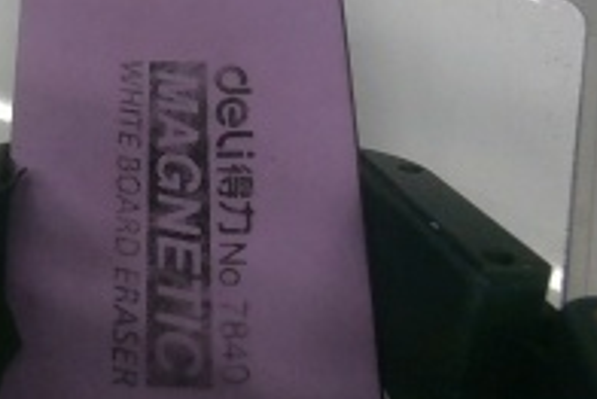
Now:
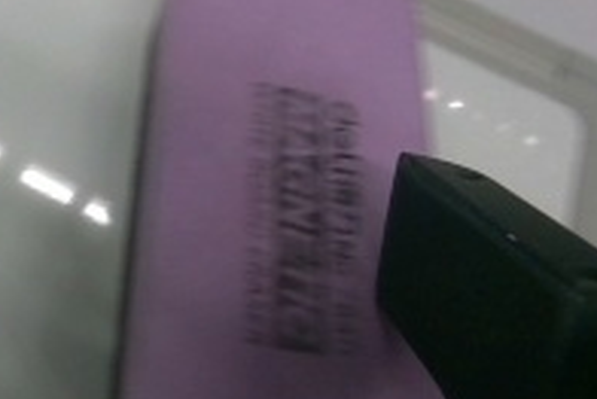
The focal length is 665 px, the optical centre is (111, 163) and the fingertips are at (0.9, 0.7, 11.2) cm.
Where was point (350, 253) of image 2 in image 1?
[242, 257]
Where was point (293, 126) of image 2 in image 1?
[170, 109]
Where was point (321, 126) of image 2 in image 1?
[206, 102]
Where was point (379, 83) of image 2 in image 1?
[284, 35]
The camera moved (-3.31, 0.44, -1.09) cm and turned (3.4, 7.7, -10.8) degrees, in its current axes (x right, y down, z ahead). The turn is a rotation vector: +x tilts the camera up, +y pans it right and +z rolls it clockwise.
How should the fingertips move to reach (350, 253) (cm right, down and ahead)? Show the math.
In image 1: (242, 257)
Lens distortion: small
Without the rotation = (242, 257) rotated by (-3.4, -7.7, 10.8) degrees = (129, 310)
Parallax in x = 129 − 350 = -221 px
Pixels from centre = 129 − 111 = 18 px
Depth = (focal length × move right − pixels from centre × move ahead) ÷ parallax = (665 × (-3.31) − 18 × (-1.09)) ÷ (-221) = (-2201.15 − (-19.62)) ÷ (-221) = -2181.53 ÷ (-221) = 9.9 cm
Right of the camera = (x − centre x) × depth ÷ focal length = (350 − 111) × 9.9 ÷ 665 = 3.6 cm
Down from the camera = (y − centre y) × depth ÷ focal length = (253 − 163) × 9.9 ÷ 665 = 1.3 cm
From the fingertips = (right, down, depth) − fingertips = (3.6, 1.3, 9.9) − (0.9, 0.7, 11.2) = (2.7, 0.6, -1.3) cm
Is that point where the fingertips would close? maybe
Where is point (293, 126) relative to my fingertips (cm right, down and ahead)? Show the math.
In image 1: (170, 109)
Lens distortion: small
Without the rotation = (170, 109) rotated by (-3.4, -7.7, 10.8) degrees = (86, 152)
Parallax in x = 86 − 293 = -207 px
Pixels from centre = 86 − 111 = -25 px
Depth = (focal length × move right − pixels from centre × move ahead) ÷ parallax = (665 × (-3.31) − (-25) × (-1.09)) ÷ (-207) = (-2201.15 − 27.25) ÷ (-207) = -2228.4 ÷ (-207) = 10.8 cm
Right of the camera = (x − centre x) × depth ÷ focal length = (293 − 111) × 10.8 ÷ 665 = 3.0 cm
Down from the camera = (y − centre y) × depth ÷ focal length = (126 − 163) × 10.8 ÷ 665 = -0.6 cm
From the fingertips = (right, down, depth) − fingertips = (3.0, -0.6, 10.8) − (0.9, 0.7, 11.2) = (2.1, -1.3, -0.4) cm
Is that point where the fingertips would close? maybe
